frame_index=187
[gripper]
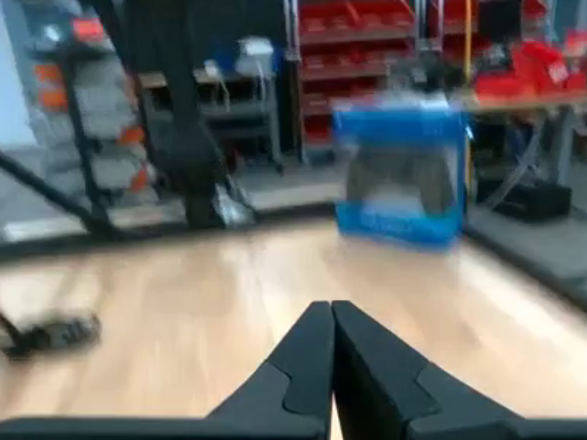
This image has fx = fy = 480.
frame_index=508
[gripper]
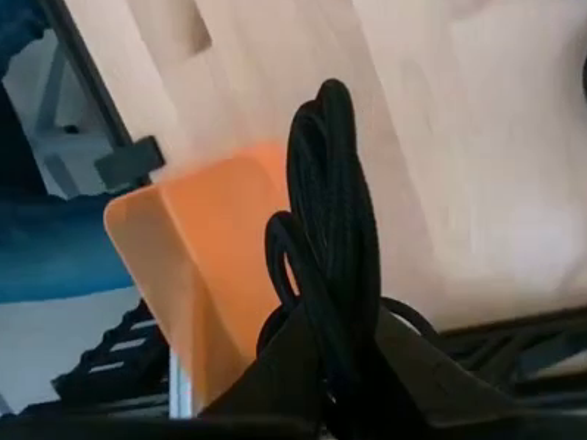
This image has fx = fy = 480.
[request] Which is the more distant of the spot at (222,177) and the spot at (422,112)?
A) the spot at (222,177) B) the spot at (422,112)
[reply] A
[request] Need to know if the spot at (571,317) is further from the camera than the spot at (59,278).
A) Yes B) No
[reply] B
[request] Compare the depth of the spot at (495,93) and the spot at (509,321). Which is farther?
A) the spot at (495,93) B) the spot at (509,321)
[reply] B
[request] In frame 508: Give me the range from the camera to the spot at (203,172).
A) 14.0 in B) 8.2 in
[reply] A
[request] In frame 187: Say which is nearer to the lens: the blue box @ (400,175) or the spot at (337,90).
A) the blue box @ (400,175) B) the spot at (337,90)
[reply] A
